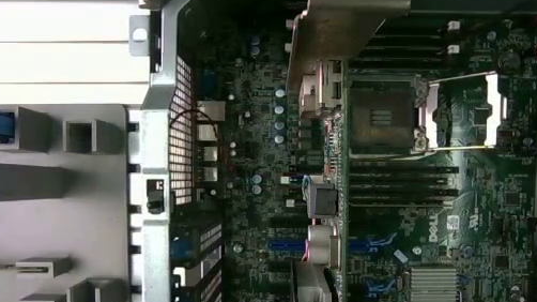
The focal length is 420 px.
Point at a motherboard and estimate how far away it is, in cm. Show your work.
Location: (430, 222)
Edge pixels: (219, 180), (533, 185)
Apparent size = sqrt((533 - 219)^2 + (185 - 180)^2) = 314 px
Real size ≈ 29.0 cm
Depth = focal length * real size / apparent size = 420 * 29.0 / 314 = 38.8 cm
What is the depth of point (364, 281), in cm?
39.1
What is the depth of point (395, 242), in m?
0.39
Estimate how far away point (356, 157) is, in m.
0.39
